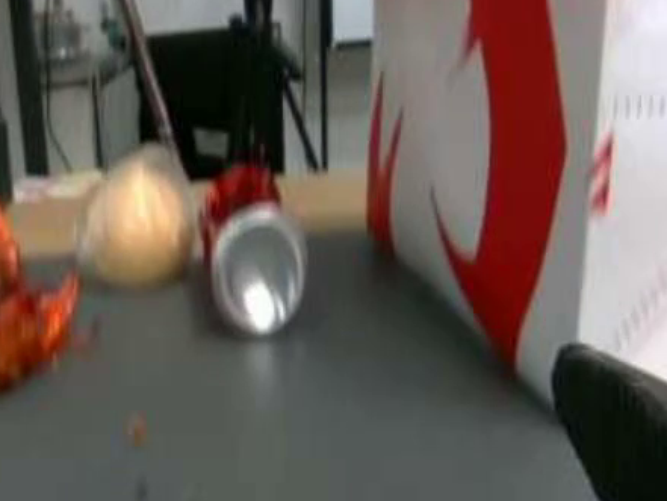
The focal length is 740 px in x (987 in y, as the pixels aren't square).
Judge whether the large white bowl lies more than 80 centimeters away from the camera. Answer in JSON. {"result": null}
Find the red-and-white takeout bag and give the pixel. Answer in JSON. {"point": [607, 37]}
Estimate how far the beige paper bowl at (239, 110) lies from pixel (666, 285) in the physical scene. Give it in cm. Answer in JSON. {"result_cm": null}
